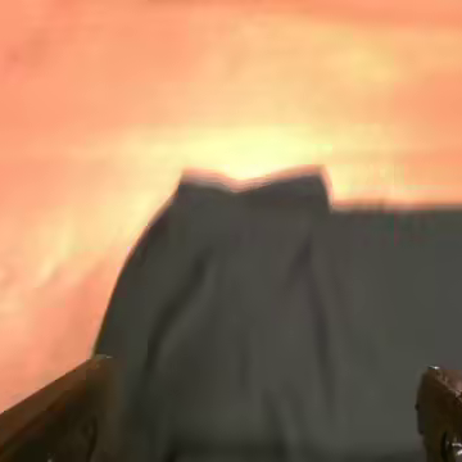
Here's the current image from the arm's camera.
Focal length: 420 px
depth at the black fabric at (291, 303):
362 mm
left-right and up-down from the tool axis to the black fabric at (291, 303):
Right 17 mm, down 143 mm
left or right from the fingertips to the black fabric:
Right
